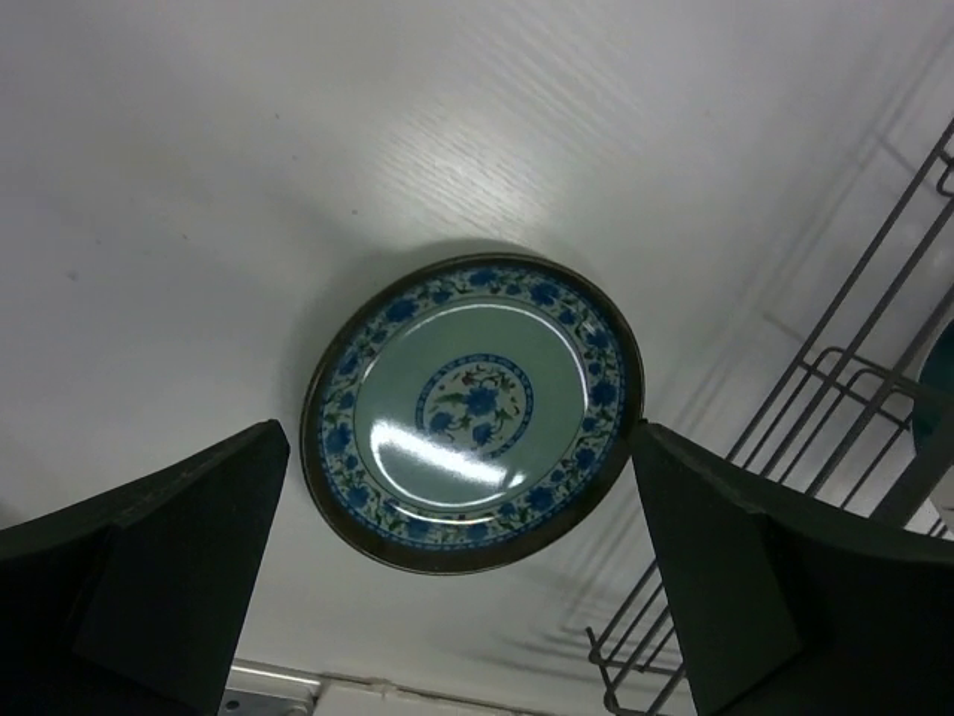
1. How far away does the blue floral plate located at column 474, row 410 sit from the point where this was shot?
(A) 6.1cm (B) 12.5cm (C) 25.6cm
(C) 25.6cm
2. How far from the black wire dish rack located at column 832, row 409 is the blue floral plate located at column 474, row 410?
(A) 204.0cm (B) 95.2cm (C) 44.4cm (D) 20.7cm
(D) 20.7cm
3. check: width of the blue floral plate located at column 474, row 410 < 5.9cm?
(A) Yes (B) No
(B) No
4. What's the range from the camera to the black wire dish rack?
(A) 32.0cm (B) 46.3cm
(A) 32.0cm
